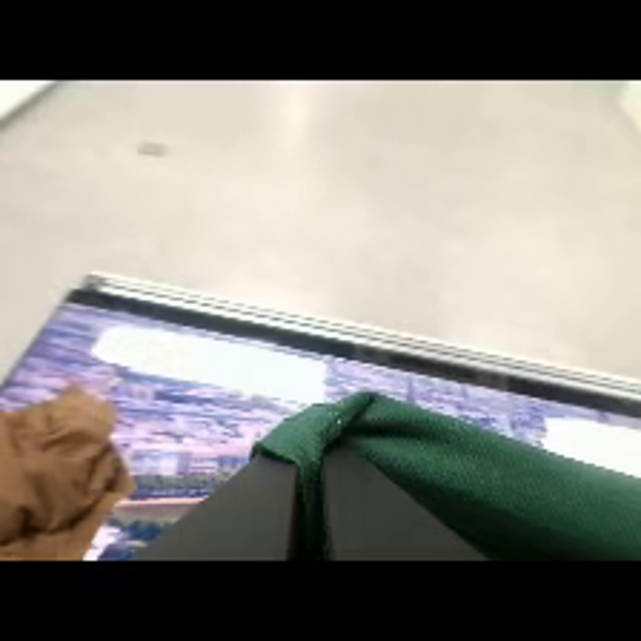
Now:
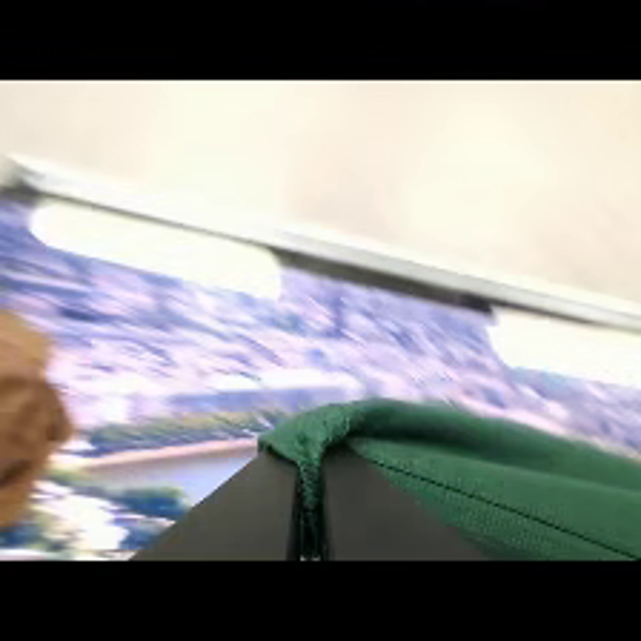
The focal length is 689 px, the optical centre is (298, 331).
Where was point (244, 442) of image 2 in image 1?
hidden
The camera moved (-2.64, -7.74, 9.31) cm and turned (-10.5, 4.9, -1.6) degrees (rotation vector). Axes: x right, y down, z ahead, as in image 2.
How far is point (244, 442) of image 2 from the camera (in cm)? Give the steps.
Same point in image 1: hidden, so can't triangulate
Depth ≈ 87.3 cm
